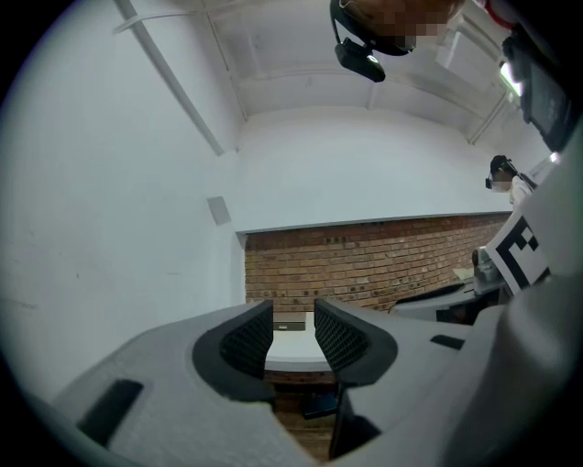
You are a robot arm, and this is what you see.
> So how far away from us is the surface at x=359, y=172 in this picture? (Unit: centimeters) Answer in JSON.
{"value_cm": 112.0}
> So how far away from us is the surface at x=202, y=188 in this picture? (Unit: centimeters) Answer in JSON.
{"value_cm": 93.0}
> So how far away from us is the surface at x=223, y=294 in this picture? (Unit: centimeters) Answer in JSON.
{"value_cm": 90.9}
